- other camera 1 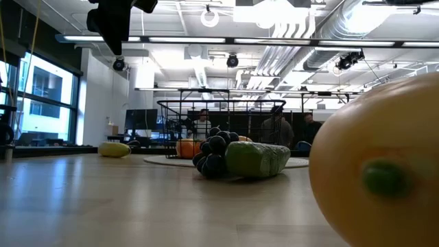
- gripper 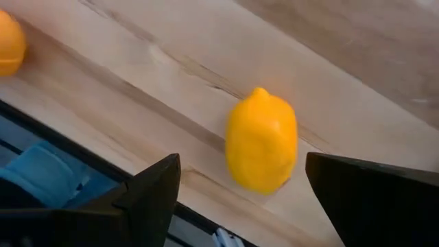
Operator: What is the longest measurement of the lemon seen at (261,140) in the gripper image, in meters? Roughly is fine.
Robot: 0.07 metres
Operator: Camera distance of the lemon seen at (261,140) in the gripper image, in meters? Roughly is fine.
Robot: 0.13 metres
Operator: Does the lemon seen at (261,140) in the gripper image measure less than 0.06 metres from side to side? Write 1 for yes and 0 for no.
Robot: 1
